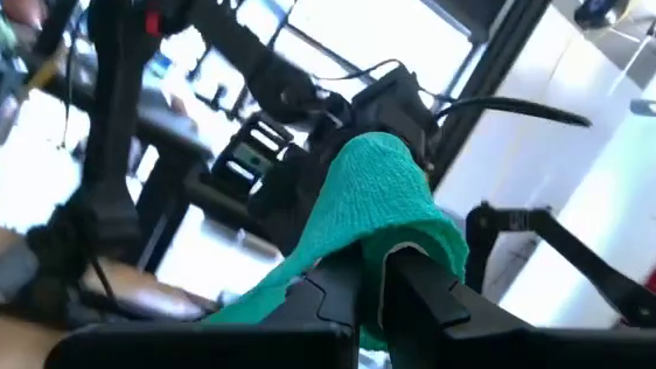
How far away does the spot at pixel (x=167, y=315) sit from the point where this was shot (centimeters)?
Approximately 55.7 centimeters.
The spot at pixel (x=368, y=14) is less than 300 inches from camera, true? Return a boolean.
true
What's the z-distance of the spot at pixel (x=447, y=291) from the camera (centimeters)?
The spot at pixel (x=447, y=291) sits about 6.6 centimeters away.
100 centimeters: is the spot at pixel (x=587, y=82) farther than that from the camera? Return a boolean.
true
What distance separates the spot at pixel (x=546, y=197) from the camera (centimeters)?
Approximately 310.6 centimeters.
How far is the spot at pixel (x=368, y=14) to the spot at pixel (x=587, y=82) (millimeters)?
approx 1825 millimeters
